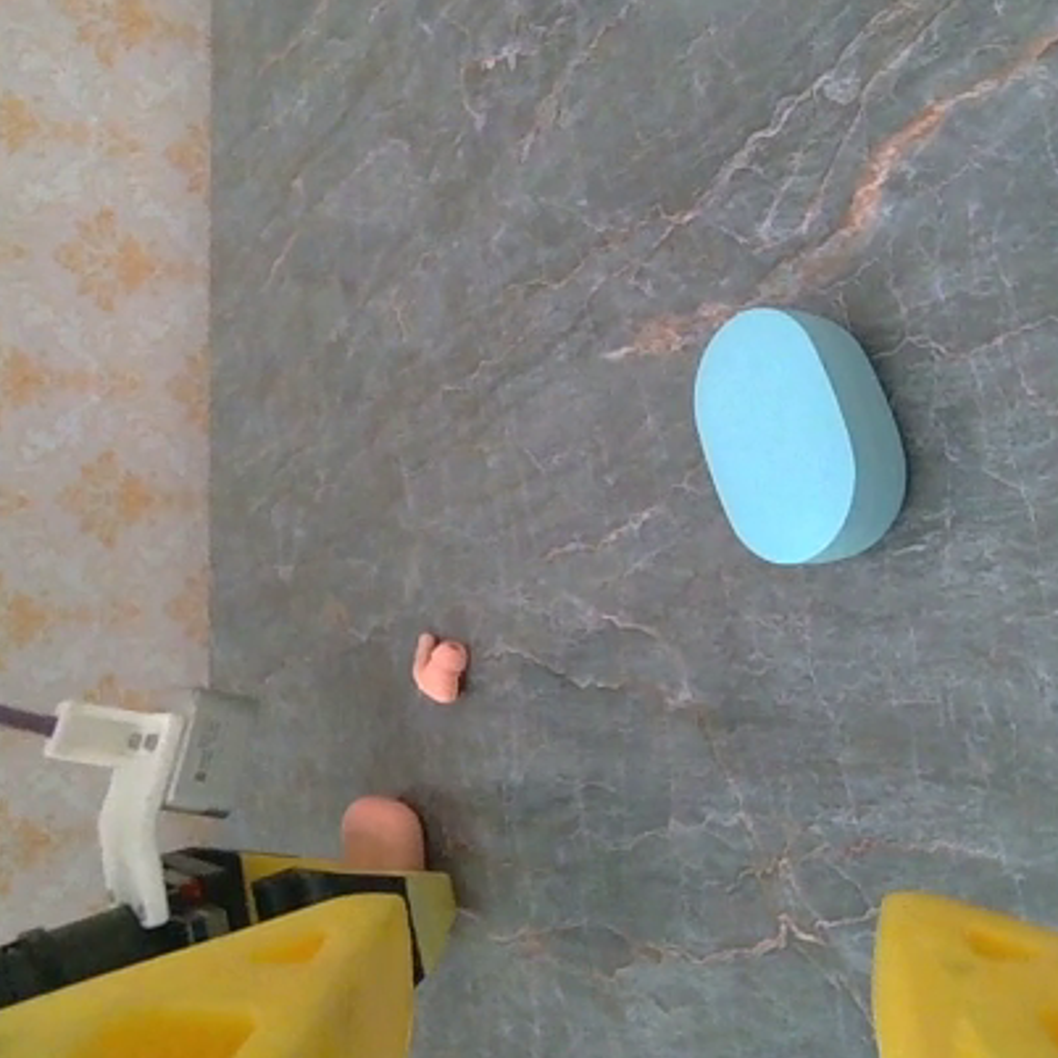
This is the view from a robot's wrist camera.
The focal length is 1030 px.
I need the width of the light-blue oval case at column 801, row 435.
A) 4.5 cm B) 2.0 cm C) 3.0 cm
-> A
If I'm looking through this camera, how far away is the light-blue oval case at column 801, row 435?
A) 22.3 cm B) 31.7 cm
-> A
